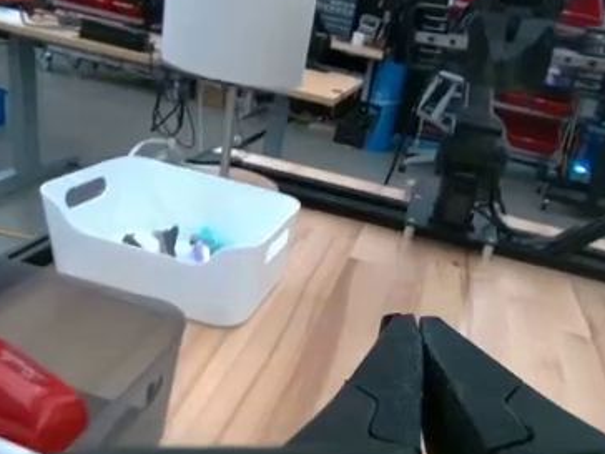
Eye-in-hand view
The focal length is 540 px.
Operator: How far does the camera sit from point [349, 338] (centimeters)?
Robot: About 47.4 centimeters.
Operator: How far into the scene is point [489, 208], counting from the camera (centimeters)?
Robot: Looks like 71.8 centimeters.
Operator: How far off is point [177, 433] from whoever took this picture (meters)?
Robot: I'd say 0.349 meters.
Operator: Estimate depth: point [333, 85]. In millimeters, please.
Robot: Maybe 2268 millimeters.
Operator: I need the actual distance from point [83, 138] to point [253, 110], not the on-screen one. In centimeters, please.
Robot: 103.0 centimeters
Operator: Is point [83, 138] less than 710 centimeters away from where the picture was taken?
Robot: yep
